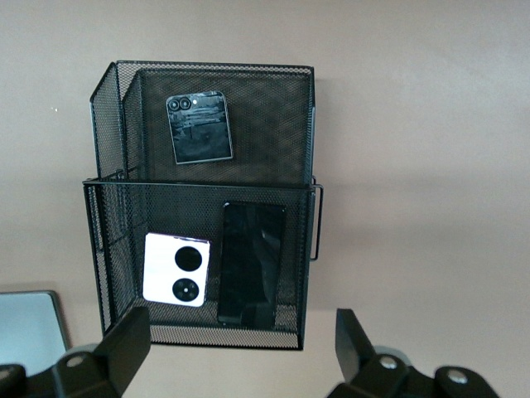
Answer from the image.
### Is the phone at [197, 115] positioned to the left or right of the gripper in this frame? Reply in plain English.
For alignment with the phone at [197, 115], the direction of travel is left.

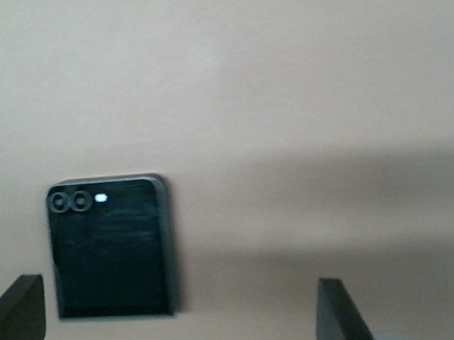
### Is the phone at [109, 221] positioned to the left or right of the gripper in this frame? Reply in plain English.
For alignment with the phone at [109, 221], the direction of travel is left.

